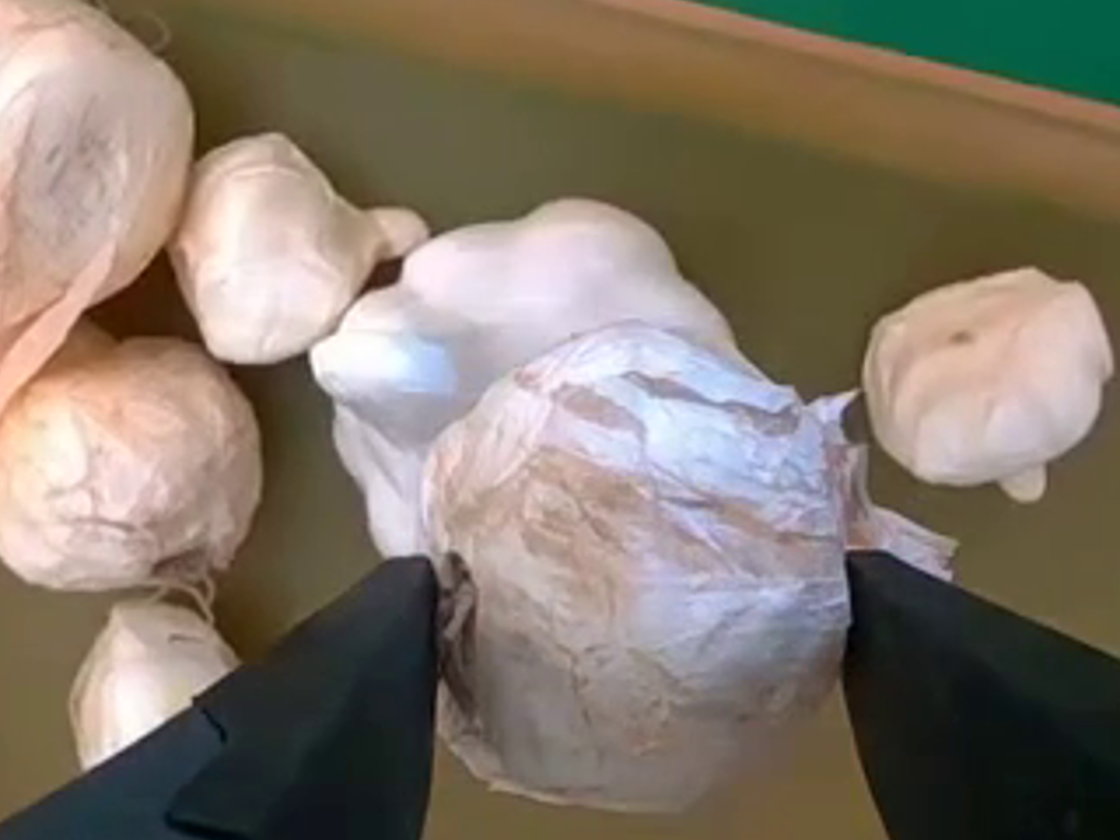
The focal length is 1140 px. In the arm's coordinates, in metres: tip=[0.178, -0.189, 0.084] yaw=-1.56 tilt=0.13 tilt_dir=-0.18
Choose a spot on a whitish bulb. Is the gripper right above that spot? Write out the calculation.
Whitish bulb: at (642, 600)
Where the gripper would land: (629, 615)
Gap right in the picture ≈ 0.000 m
Gap up in the picture ≈ 0.005 m
Picture right, in the arm's axes = (cos(yaw), sin(yaw)) = (cos(-1.56), sin(-1.56)) = (0.011, -1.000)
Picture up, in the arm's axes = (-sin(yaw), cos(yaw)) = (1.000, 0.011)
Move = gap right × picture right + gap up × picture up = 0.000 × (0.011, -1.000) + 0.005 × (1.000, 0.011) = (0.005, 0.000) m
New position = tip + move = (0.178, -0.189) + (0.005, 0.000) = (0.183, -0.189) m
Length of the move = √(0.005² + 0.000²) = 0.005 m
Lined up (within 0.02 m)? 0.005 < 0.02, so yes
